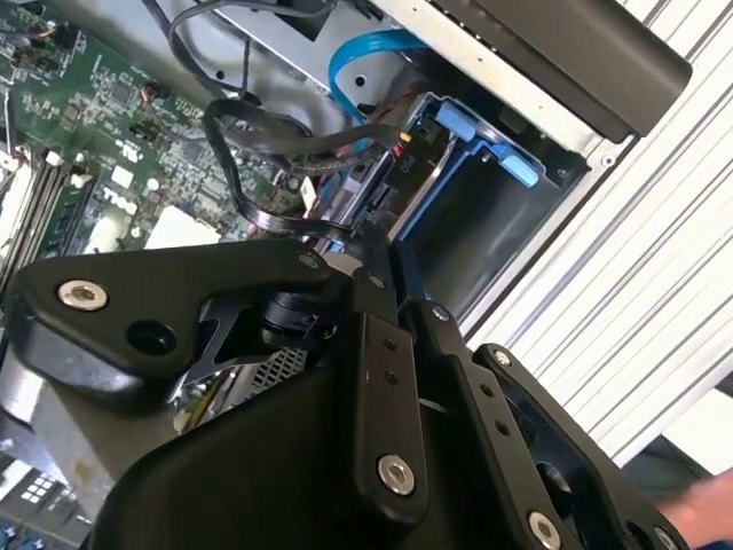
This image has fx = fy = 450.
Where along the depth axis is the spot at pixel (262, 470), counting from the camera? 6.2 centimeters
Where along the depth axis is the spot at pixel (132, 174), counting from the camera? 32.5 centimeters
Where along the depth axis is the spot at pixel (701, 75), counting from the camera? 31.4 centimeters
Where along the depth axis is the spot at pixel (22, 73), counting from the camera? 30.3 centimeters
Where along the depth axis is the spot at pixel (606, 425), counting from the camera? 42.1 centimeters
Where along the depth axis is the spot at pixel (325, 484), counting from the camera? 6.5 centimeters
